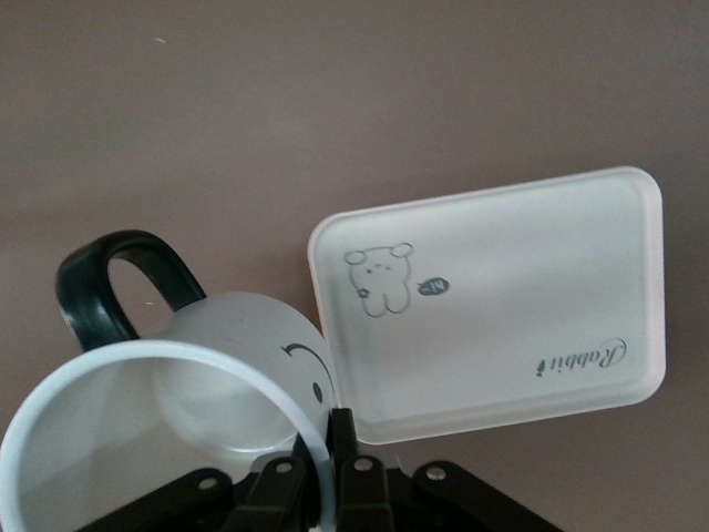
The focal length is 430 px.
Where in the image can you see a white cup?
(166, 399)

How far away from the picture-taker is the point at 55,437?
139 mm

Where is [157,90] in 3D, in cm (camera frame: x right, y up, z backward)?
(-16.5, 14.8, -35.0)

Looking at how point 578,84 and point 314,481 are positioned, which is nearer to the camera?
point 314,481

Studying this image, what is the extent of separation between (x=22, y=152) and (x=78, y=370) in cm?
33.4

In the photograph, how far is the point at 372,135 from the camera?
0.359 metres

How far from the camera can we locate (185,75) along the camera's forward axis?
13.72 inches

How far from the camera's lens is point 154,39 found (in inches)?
13.49

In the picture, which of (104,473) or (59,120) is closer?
(104,473)

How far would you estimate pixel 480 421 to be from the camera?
16.02 inches

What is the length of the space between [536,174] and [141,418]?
341 millimetres

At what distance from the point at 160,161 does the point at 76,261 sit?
255mm

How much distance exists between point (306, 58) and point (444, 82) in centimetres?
11.5

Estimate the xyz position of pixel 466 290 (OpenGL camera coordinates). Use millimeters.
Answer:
(97, -18, -384)

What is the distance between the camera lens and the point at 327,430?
14.0cm

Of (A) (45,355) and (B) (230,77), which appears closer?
(B) (230,77)

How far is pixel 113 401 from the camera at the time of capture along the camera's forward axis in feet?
0.537

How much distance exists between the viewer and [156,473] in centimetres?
18.0
